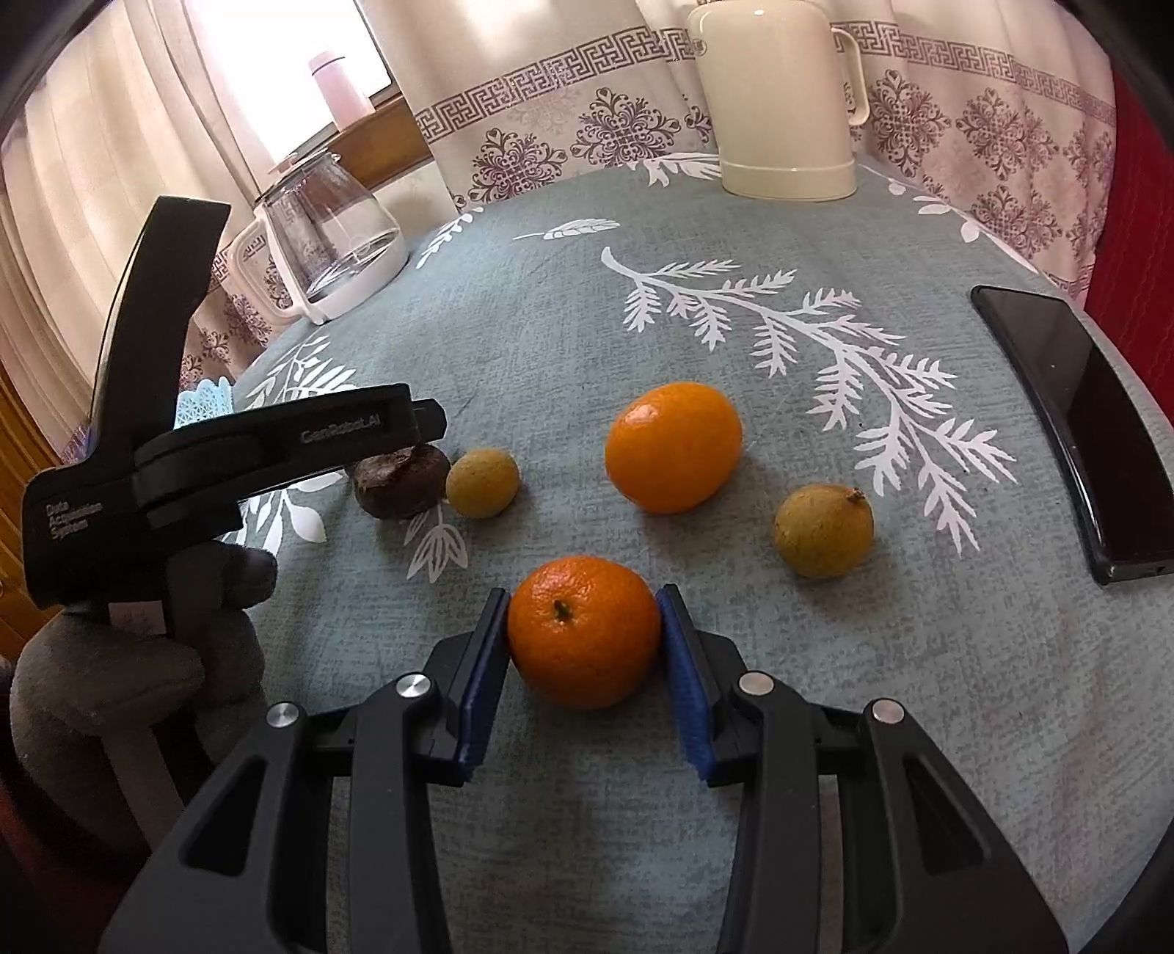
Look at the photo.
A grasp on the orange at x=585, y=621 requires a jaw opening of about 3.6cm.
distance from the orange at x=585, y=621 to the similar small fruit at x=825, y=521 is roughly 6.5cm
Relative to the camera, the orange at x=585, y=621 sits at a depth of 9.7cm.
